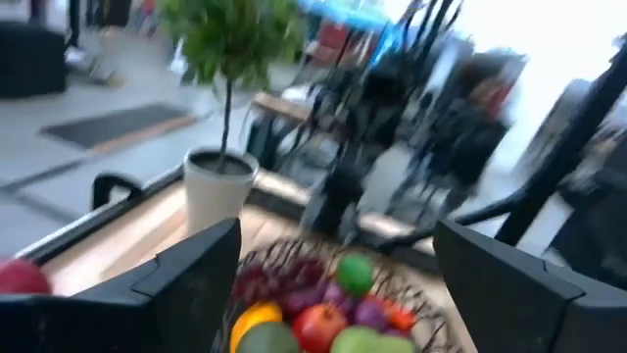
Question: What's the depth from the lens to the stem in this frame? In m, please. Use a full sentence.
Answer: Seen from the camera, the stem lies at a depth of 0.468 m.

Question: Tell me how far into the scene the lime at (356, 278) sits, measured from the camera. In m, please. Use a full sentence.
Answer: The lime at (356, 278) sits 0.466 m from the camera.

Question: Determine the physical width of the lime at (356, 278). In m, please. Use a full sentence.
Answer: The real width of the lime at (356, 278) is roughly 0.054 m.

